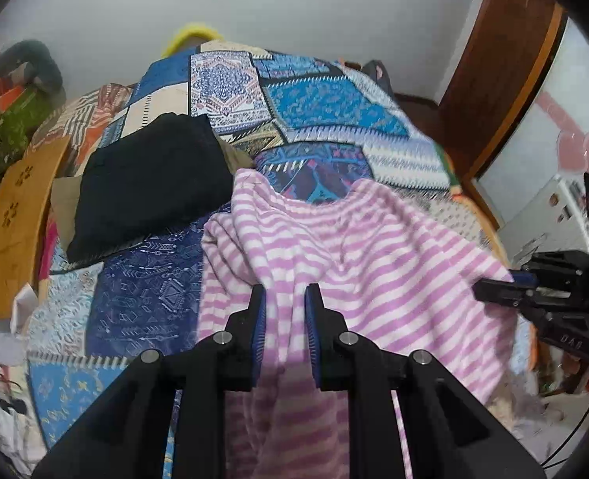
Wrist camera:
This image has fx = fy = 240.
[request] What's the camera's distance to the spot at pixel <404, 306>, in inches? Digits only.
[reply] 6.0
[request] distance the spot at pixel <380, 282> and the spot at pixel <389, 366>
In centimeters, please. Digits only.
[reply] 10.4
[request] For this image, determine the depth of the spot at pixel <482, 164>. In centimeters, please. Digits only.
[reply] 102.7
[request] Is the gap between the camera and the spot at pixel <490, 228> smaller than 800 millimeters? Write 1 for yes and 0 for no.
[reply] 1
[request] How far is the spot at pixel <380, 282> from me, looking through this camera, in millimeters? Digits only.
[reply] 171
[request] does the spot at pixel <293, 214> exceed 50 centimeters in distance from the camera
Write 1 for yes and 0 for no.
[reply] 0
